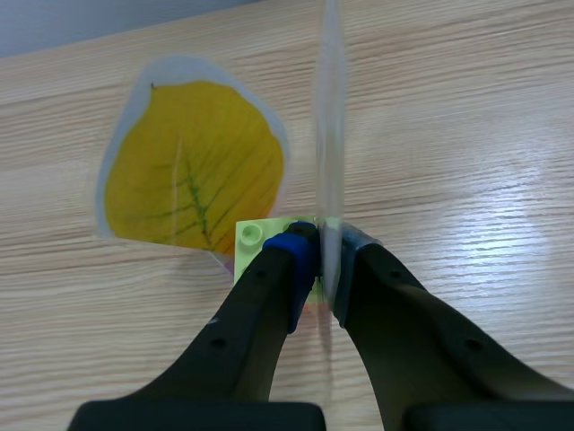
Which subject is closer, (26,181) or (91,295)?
(91,295)

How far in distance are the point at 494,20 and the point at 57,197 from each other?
328mm

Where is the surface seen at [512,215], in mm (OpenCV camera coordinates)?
(110, -4, 173)

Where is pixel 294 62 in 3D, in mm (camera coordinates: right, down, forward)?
(3, -119, 260)

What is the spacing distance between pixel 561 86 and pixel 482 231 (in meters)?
0.106

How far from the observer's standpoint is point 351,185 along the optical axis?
0.661 feet

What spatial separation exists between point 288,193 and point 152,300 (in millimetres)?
98

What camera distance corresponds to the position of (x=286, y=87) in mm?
250

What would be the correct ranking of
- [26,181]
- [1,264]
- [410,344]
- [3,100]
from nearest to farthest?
[410,344] → [1,264] → [26,181] → [3,100]

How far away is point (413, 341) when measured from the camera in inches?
3.03

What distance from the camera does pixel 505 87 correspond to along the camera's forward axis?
20.9 centimetres

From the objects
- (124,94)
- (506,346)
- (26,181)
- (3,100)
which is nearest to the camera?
(506,346)

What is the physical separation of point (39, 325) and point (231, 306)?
188 mm

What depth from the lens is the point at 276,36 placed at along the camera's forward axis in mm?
279

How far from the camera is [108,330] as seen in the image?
193 millimetres

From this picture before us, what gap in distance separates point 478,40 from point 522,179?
11.0cm

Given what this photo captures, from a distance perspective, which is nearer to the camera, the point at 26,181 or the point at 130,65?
the point at 26,181

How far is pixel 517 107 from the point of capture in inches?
7.90

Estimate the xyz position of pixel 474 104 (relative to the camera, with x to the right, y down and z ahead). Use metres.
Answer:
(0.110, -0.070, 0.208)

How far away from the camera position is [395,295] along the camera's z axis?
8.4 centimetres

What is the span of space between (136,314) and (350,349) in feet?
0.385

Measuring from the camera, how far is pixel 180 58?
0.293m

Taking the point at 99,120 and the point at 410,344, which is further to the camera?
the point at 99,120
